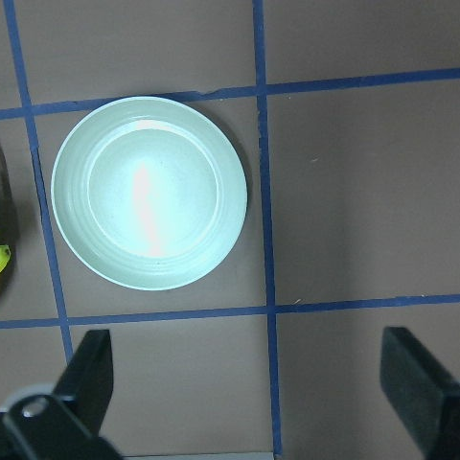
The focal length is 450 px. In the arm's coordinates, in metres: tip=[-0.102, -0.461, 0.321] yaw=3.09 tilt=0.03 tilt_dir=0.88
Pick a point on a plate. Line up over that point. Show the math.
Plate: at (149, 182)
Going straight down, the gripper lands at: (237, 198)
Gap right in the picture: about -0.090 m
Gap up in the picture: about 0.015 m
Picture right, in the arm's axes = (cos(yaw), sin(yaw)) = (cos(3.09), sin(3.09)) = (-0.999, 0.052)
Picture up, in the arm's axes = (-sin(yaw), cos(yaw)) = (-0.052, -0.999)
Move = gap right * picture right + gap up * picture up = -0.090 * (-0.999, 0.052) + 0.015 * (-0.052, -0.999) = (0.089, -0.020) m
Target = tip + move = (-0.102, -0.461) + (0.089, -0.020) = (-0.013, -0.481) m
Length of the move = sqrt(0.089^2 + (-0.020)^2) = 0.091 m
Lined up to begin with (within 0.02 m)? 0.091 >= 0.02, so no
